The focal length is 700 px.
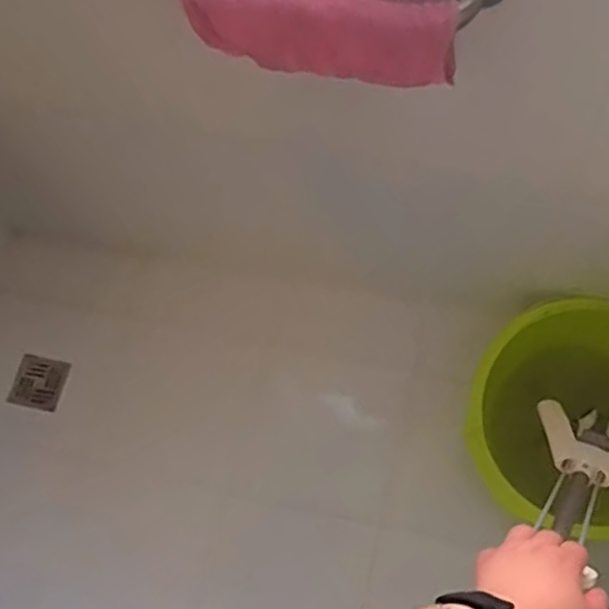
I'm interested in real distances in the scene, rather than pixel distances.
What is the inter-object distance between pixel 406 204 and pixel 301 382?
0.437 metres

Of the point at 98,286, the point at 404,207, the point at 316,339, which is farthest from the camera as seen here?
the point at 98,286

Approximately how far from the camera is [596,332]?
3.903 feet

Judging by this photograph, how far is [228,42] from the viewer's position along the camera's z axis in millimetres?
720

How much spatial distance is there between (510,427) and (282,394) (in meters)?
0.493

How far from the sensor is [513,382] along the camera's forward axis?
1.263m

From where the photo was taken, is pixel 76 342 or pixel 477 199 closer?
pixel 477 199

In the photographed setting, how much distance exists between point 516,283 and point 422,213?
22.3 centimetres

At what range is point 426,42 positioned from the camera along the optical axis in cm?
66.2

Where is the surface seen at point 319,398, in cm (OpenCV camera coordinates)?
(3.7, 20.2, 148.2)

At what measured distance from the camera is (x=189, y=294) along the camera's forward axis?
1.607 meters

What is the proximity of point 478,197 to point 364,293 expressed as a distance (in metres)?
0.335

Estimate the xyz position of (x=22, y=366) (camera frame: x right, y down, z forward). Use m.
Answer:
(-0.598, 0.142, 1.609)

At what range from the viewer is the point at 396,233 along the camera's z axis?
1393mm

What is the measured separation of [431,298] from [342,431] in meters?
0.336

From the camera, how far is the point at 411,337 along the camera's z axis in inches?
56.24

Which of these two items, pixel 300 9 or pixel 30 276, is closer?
pixel 300 9

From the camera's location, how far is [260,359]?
1524 millimetres

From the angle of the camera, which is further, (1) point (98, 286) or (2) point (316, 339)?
(1) point (98, 286)

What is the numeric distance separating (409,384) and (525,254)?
14.22 inches

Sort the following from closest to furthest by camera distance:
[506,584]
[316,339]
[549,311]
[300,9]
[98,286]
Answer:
[506,584]
[300,9]
[549,311]
[316,339]
[98,286]

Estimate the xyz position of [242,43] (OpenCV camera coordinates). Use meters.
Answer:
(-0.055, -0.249, 0.719)

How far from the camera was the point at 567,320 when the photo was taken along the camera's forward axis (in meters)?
1.214
